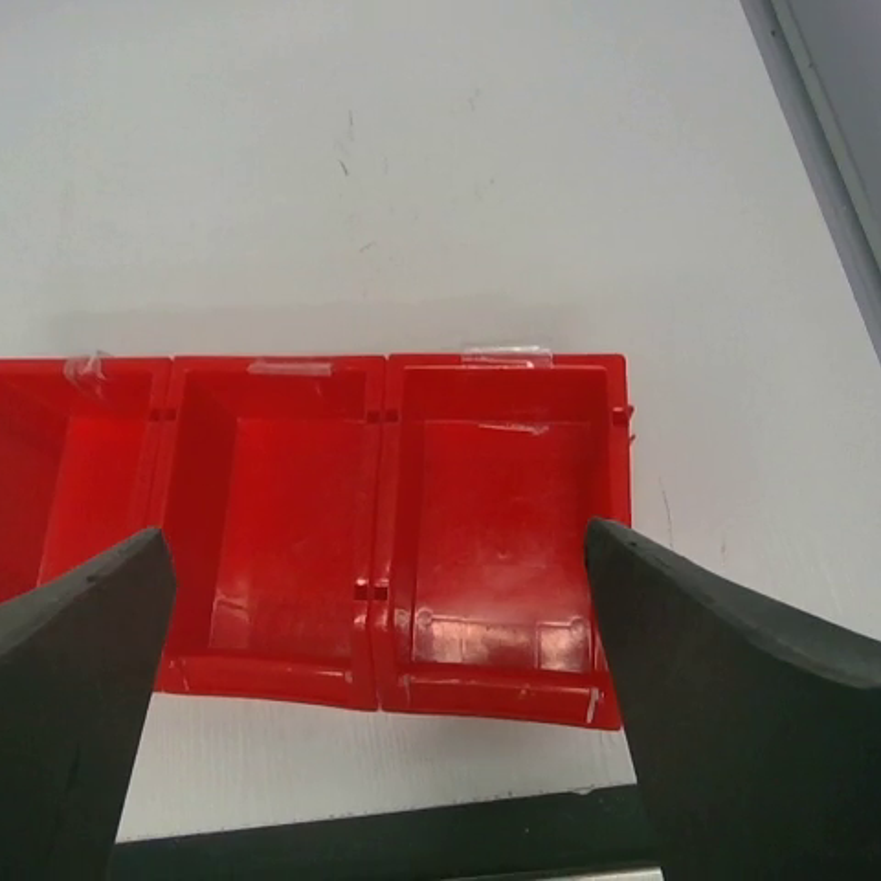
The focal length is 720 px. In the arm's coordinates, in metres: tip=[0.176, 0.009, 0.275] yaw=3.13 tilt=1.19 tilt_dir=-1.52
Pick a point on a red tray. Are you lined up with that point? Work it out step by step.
Red tray: pixel (375, 518)
Where the gripper would land if lowered straight down: (458, 623)
Error right in the picture ≈ -0.035 m
Error up in the picture ≈ 0.046 m
Picture right, in the arm's axes = (cos(yaw), sin(yaw)) = (cos(3.13), sin(3.13)) = (-1.000, 0.012)
Picture up, in the arm's axes = (-sin(yaw), cos(yaw)) = (-0.012, -1.000)
Move = error right × picture right + error up × picture up = -0.035 × (-1.000, 0.012) + 0.046 × (-0.012, -1.000) = (0.034, -0.046) m
Goal = tip + move = (0.176, 0.009) + (0.034, -0.046) = (0.210, -0.037) m
Length of the move = √(0.034² + (-0.046)²) = 0.057 m
Lined up (within 0.02 m)? 0.057 ≥ 0.02, so no
